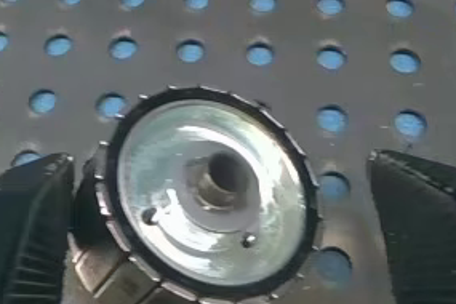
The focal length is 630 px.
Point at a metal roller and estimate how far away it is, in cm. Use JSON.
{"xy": [197, 218], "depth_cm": 10.1}
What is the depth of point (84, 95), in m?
0.162
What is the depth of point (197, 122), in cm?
10.9
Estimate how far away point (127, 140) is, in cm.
10.5
